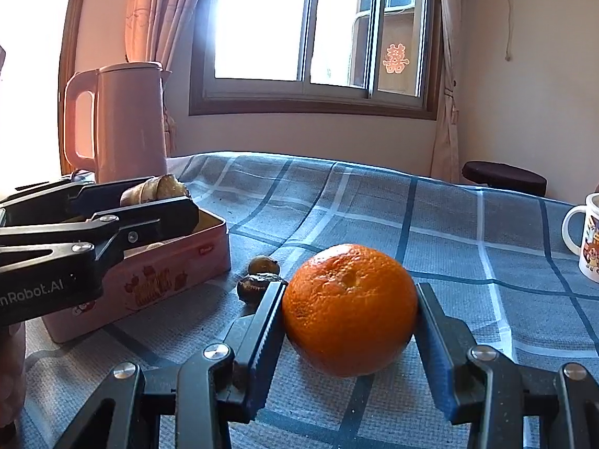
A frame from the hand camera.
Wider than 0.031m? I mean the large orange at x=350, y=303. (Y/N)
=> Y
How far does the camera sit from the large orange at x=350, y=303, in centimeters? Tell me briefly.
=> In camera coordinates, the large orange at x=350, y=303 has a depth of 9cm.
